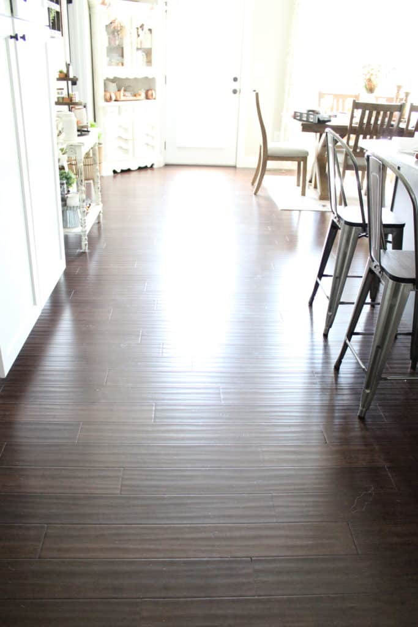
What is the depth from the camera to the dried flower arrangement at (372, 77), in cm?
597.3
